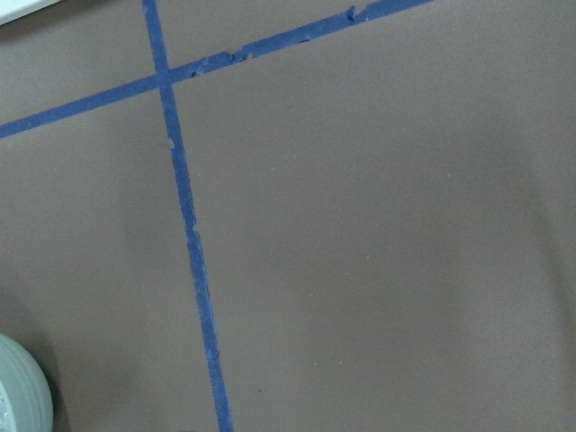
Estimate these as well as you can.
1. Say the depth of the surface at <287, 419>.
Depth: 26.0 cm.
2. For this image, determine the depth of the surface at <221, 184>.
Roughly 27.2 cm from the viewpoint.
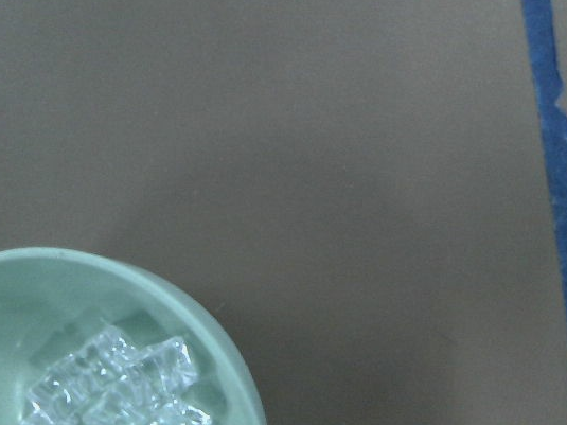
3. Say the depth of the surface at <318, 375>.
Depth: 18.5 cm.
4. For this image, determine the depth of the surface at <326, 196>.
Roughly 18.5 cm from the viewpoint.
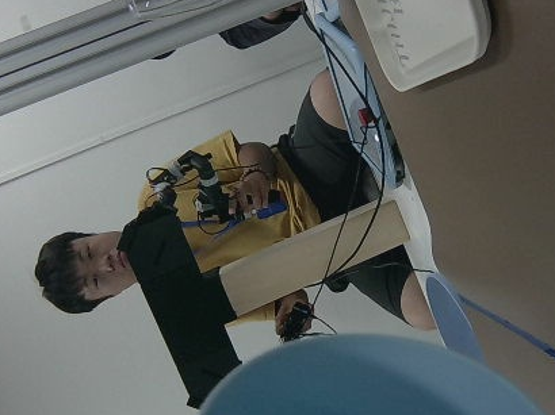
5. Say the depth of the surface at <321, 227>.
Depth: 133.3 cm.
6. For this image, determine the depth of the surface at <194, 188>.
Roughly 152.2 cm from the viewpoint.
